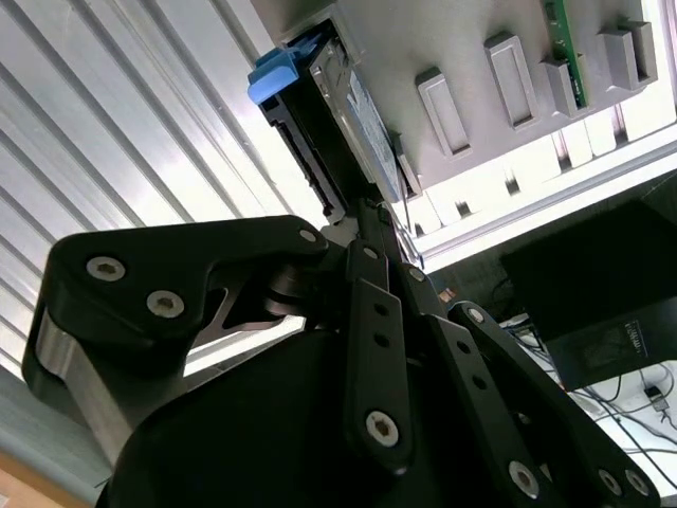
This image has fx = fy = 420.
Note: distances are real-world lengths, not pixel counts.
distance the point at (529,225) and the point at (590,370) Answer: 92.2 cm
Along the viewing direction, how far away is the point at (598,258)? Answer: 109.5 cm
Kindly provide the distance between the point at (595,309) and the point at (602,51). Answer: 90.9 cm
I need to know which of the point at (590,370) and the point at (211,15) is farther from the camera. Answer: The point at (590,370)
Estimate how far the point at (598,258) lies from the point at (211,15) in the physical scene. Answer: 114.3 cm
Could you estimate how far the point at (595,309) is from the camera? Answer: 100.2 cm
Which one is more in the foreground, the point at (529,225) or the point at (602,51)? Answer: The point at (602,51)
What's the depth to the point at (554,96)? Answer: 27.2 cm
